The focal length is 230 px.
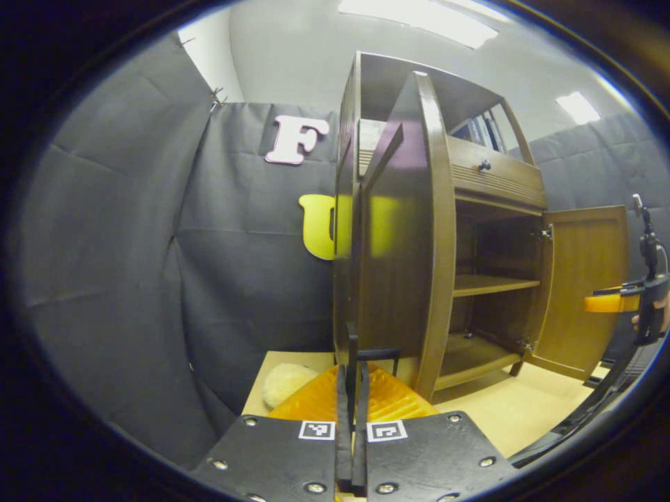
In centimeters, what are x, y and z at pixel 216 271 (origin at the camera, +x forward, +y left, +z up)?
(76.0, 45.4, -8.7)

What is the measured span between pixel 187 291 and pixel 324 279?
55.9 centimetres

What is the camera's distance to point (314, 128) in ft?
2.81

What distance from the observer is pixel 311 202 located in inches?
31.43

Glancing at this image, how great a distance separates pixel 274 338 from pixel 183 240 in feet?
1.86

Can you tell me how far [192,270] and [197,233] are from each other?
16.4 centimetres

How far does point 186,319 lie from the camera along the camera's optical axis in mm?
720

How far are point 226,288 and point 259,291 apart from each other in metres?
0.13

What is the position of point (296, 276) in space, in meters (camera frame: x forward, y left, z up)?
(0.792, 0.141, -0.104)

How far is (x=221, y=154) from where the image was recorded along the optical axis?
2.577ft

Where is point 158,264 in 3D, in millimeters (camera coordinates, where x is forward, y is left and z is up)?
(610, 631, -52)

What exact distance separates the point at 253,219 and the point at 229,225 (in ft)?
0.33

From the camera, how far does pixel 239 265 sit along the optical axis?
0.78 meters

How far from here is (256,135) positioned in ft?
2.69

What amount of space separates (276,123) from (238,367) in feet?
3.93

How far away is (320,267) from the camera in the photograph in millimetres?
801

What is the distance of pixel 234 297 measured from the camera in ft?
2.51

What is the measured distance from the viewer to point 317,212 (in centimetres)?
79.7
